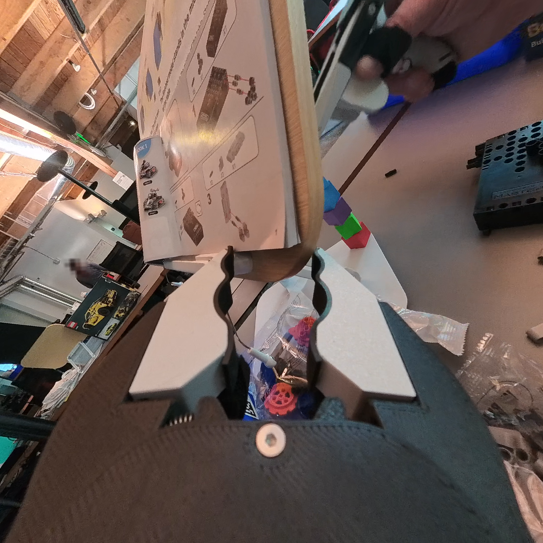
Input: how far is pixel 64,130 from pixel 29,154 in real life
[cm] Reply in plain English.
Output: 178.2 centimeters or so.
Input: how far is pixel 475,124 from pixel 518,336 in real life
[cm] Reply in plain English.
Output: 28.7 centimeters or so.
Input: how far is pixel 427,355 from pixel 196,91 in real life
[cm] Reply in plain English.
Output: 20.7 centimeters or so.
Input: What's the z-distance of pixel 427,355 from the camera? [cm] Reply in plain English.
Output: The camera is 7.0 centimeters from pixel 427,355.
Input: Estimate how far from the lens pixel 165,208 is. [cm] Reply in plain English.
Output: Its depth is about 26.3 centimeters.
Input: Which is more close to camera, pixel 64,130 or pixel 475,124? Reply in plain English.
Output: Pixel 475,124 is nearer.
